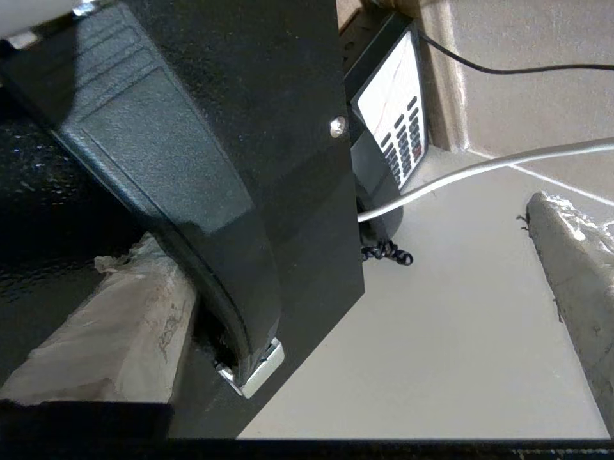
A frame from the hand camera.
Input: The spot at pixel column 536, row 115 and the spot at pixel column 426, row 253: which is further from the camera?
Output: spot at pixel column 426, row 253
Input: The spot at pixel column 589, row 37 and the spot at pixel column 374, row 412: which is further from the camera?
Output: spot at pixel column 374, row 412
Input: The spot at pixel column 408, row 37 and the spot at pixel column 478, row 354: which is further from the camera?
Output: spot at pixel column 478, row 354
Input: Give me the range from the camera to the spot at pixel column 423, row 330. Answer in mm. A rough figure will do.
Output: 447
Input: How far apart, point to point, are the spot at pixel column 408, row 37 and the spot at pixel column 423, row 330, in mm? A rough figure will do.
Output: 297
